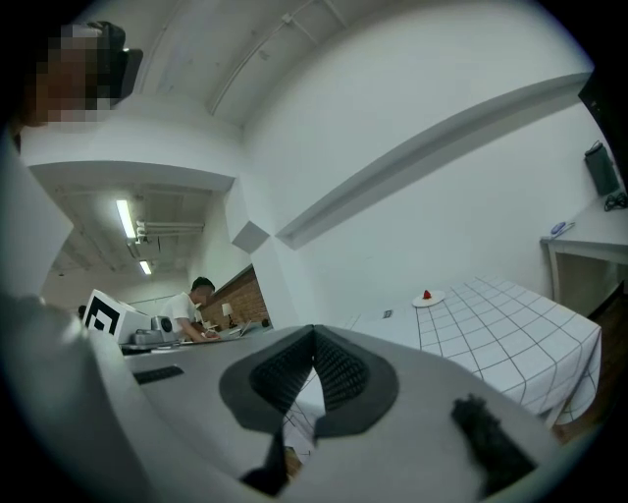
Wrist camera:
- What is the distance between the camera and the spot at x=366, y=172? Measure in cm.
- Approx. 62 centimetres
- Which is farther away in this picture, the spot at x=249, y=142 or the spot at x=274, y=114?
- The spot at x=249, y=142
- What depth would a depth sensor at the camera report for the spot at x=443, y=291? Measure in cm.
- Approx. 54 centimetres
